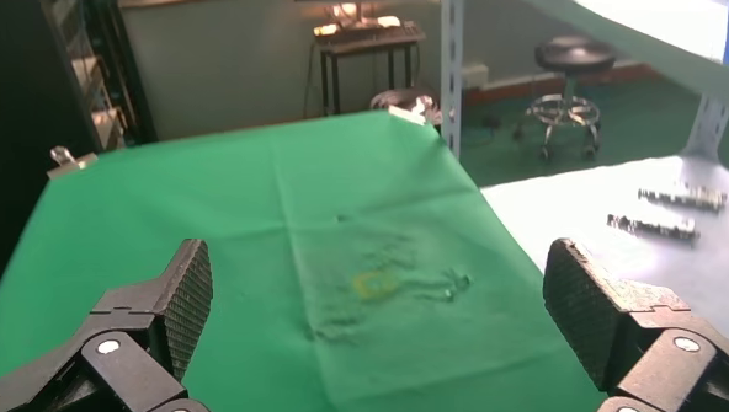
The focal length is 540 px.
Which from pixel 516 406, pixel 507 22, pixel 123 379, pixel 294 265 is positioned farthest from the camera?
pixel 507 22

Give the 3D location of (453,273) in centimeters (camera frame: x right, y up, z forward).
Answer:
(10.2, -7.8, 61.7)

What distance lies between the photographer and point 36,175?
1.778m

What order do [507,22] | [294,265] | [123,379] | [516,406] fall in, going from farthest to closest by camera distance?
[507,22] → [294,265] → [516,406] → [123,379]

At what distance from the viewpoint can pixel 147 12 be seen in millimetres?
2511

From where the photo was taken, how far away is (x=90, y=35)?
2166 millimetres

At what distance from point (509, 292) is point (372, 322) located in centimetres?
15.5

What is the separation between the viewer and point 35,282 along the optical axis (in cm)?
63.4

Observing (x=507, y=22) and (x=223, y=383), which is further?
(x=507, y=22)

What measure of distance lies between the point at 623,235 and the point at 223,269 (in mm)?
615

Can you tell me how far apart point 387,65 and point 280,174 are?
2.109 meters

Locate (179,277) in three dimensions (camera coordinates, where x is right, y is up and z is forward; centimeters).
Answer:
(-4.5, -1.7, 12.8)

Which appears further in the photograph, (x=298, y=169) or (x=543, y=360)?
(x=298, y=169)

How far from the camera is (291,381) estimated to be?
50.0cm

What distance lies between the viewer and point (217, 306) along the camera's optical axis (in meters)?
0.585

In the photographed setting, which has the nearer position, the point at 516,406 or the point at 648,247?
the point at 516,406

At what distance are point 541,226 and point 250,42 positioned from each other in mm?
2169

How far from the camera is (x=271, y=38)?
269.1 cm

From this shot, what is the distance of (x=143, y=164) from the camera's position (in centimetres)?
86.2

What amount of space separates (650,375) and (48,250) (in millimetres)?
754

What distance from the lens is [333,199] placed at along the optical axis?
2.453 feet

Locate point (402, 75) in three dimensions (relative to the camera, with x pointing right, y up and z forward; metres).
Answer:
(0.190, 0.667, 2.785)

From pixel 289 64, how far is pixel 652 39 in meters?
2.555
